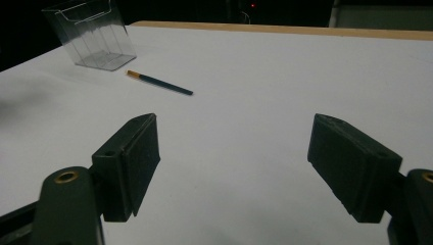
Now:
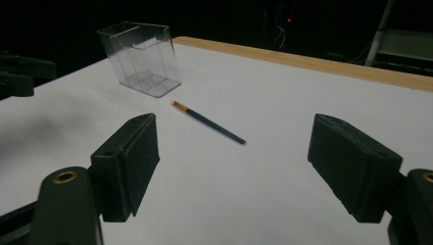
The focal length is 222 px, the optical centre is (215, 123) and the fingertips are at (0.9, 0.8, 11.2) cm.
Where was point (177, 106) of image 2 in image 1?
[130, 75]
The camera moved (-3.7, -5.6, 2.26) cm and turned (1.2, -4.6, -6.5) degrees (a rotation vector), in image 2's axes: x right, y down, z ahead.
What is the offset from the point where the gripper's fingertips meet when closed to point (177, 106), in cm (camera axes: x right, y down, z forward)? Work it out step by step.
In image 1: (130, 75)
Lens distortion: small
With the camera's turn undone = (130, 75) rotated by (-1.2, 4.6, 6.5) degrees = (156, 73)
Disparity in y = 73 − 106 = -33 px
Pixels from centre = 73 − 123 = -50 px
Depth = (focal length × move down − pixels from centre × move ahead) / disparity = (222 × (-5.6) − (-50) × 2.26) / (-33) = (-1243.2 − (-113)) / (-33) = -1130.2 / (-33) = 34.2 cm
Right of the camera = (x − centre x) × depth / focal length = (177 − 215) × 34.2 / 222 = -5.9 cm
Down from the camera = (y − centre y) × depth / focal length = (106 − 123) × 34.2 / 222 = -2.6 cm
From the fingertips = (right, down, depth) − fingertips = (-5.9, -2.6, 34.2) − (0.9, 0.8, 11.2) = (-6.8, -3.4, 23.0) cm
Between the fingers? no
